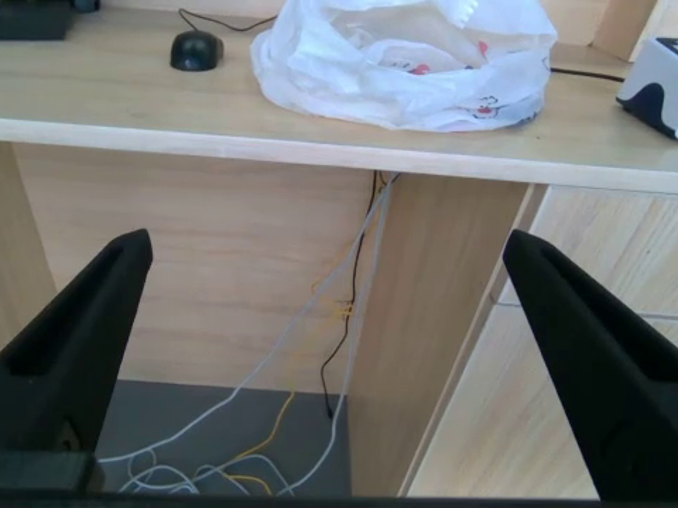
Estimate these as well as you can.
**Question:** depth from camera for the mouse @ (195, 51)
**Answer:** Maybe 0.510 m.

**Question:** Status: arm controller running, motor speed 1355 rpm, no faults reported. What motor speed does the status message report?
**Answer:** 1355 rpm

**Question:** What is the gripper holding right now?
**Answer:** The gripper isn't holding anything; its fingers are open and empty.

**Question:** Of the spot at pixel (360, 350) and the spot at pixel (561, 191), which sits deeper in the scene?
**Answer:** The spot at pixel (360, 350) lies farther out.

**Question:** Give me the range from the camera to the spot at pixel (375, 477).
**Answer:** It's 0.932 m away.

**Question:** Calculate the distance from the spot at pixel (221, 55) to the mouse @ (195, 51).
**Answer:** Around 0.045 m, point to point.

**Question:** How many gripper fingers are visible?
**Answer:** Two fingers

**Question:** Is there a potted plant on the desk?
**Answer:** No, there is no potted plant on the desk.

